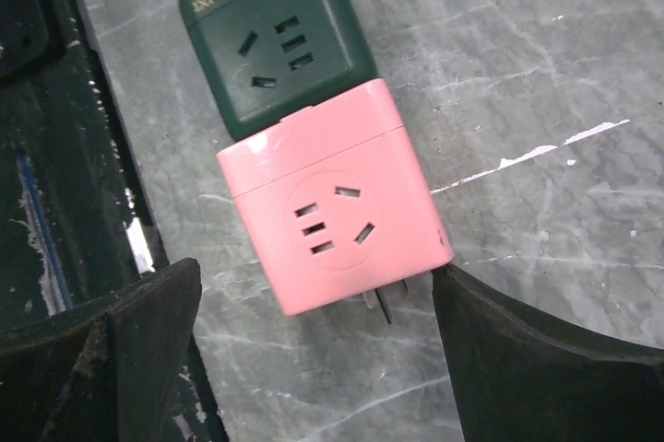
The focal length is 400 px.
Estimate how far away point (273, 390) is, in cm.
19.7
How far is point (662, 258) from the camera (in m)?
0.154
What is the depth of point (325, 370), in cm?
19.0
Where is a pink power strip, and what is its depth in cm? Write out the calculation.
Location: (326, 183)
Opposite edges: (297, 112), (371, 289)
Size in the image = sqrt((371 - 297)**2 + (289 - 112)**2) = 192 px
Actual size ~ 5.9 cm
Depth = focal length * actual size / size in the image = 400 * 5.9 / 192 = 12.3 cm
